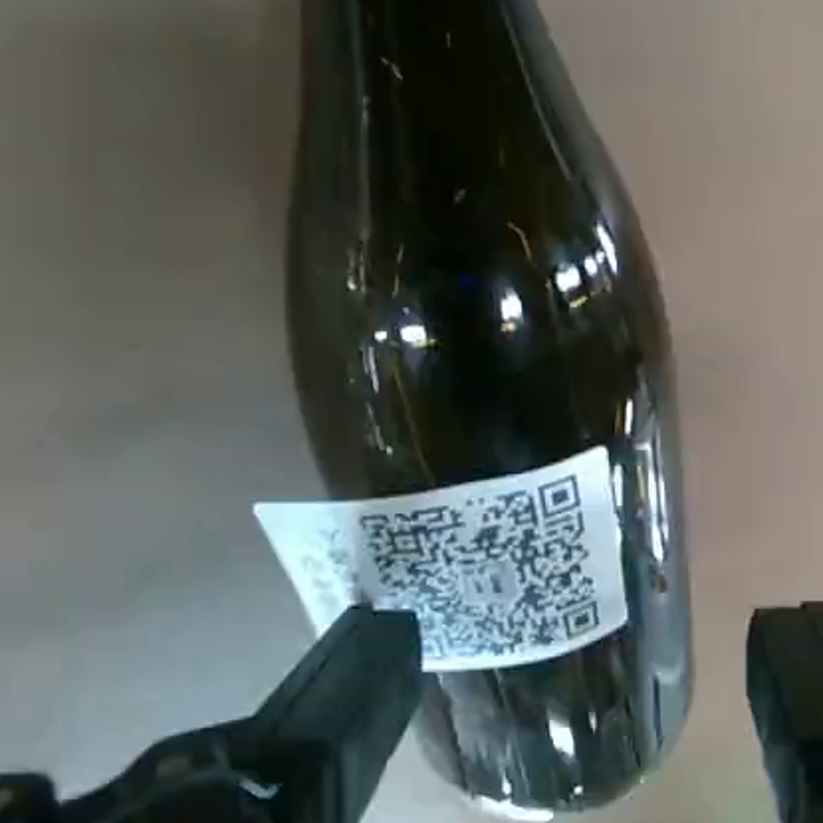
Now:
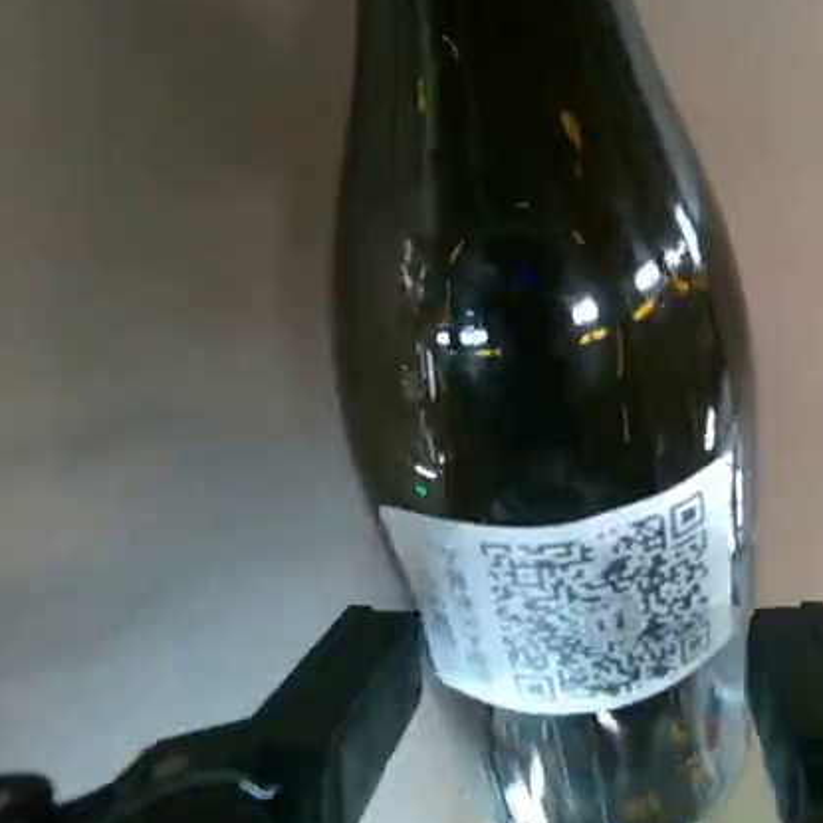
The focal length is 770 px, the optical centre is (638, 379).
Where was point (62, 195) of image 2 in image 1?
[82, 194]
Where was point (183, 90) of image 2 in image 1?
[189, 99]
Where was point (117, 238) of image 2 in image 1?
[131, 233]
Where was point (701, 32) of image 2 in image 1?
[660, 43]
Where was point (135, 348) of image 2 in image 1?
[146, 333]
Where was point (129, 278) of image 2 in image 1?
[141, 269]
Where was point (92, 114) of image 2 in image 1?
[108, 121]
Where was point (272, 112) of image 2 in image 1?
[269, 118]
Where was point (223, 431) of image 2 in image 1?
[226, 411]
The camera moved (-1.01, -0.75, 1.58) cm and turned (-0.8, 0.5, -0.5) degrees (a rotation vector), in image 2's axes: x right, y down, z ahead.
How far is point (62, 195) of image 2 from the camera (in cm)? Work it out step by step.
Match in image 1: (82, 194)
Lens distortion: too large to triangulate
Estimated depth ≈ 14.6 cm
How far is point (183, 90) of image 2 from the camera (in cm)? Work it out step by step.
Match in image 1: (189, 99)
Lens distortion: small
With the camera's turn undone = (189, 99) rotated by (0.8, -0.5, 0.5) degrees = (180, 81)
Parallax in y = 81 - 90 = -9 px, too small to triangulate
Estimated depth ≈ 14.6 cm
